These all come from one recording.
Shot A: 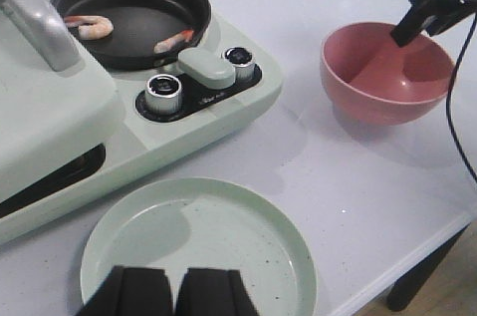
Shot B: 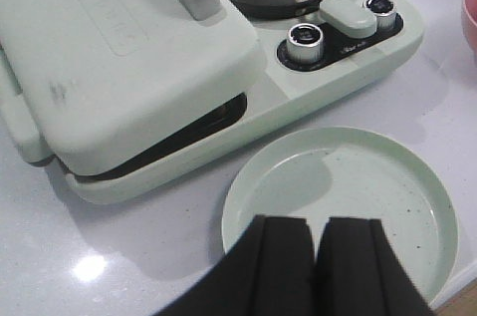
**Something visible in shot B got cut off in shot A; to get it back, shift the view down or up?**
Down.

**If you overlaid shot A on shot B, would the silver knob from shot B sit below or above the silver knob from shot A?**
Above.

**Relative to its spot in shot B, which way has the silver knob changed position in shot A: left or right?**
Left.

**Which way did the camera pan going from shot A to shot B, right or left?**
Left.

